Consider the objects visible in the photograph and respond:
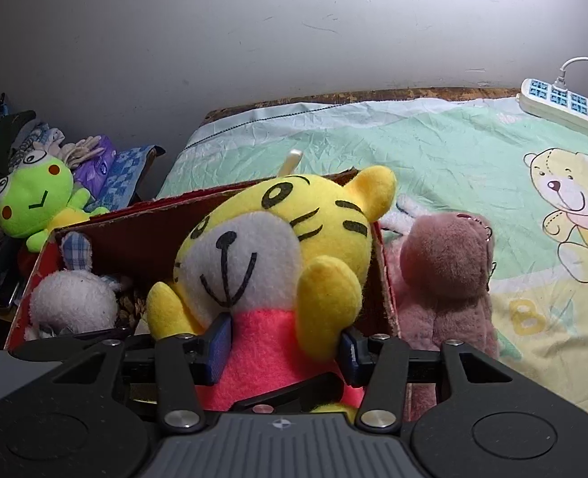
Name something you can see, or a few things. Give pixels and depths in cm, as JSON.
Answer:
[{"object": "red cardboard box", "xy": [175, 215], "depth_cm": 25.4}, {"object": "bed", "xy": [441, 158], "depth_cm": 40.8}, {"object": "pink shirt", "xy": [265, 352], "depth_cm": 13.3}, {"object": "fuzzy brown-pink plush toy", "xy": [446, 276], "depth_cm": 18.2}]

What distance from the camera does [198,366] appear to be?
0.09 metres

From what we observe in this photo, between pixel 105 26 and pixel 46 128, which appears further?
pixel 46 128

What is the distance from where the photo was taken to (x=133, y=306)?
290mm

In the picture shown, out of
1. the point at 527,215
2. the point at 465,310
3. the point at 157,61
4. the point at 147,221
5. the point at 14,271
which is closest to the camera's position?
the point at 465,310

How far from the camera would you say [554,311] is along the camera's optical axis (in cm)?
24.5

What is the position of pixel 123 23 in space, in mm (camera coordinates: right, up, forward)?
(-329, 424, 492)

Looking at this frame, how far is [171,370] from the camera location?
7.5 cm

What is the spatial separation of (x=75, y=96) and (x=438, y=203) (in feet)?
2.61

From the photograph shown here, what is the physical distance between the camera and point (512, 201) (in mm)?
339

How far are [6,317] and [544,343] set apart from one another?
75.3cm

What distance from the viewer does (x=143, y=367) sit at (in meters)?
0.08

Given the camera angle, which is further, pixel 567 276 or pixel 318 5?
pixel 318 5

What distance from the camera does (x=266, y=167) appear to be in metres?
0.47

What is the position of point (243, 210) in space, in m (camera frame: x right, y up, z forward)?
(-0.026, 0.015, 0.170)

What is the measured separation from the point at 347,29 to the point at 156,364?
58.8 centimetres

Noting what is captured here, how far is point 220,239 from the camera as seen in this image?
16.3 cm

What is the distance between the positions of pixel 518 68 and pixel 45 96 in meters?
1.07
